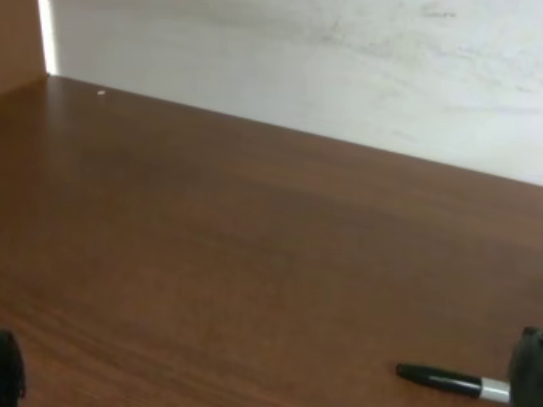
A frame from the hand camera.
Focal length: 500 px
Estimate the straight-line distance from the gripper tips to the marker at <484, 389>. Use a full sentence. Measured from the fingertips, the marker at <484, 389> is 267 mm away.
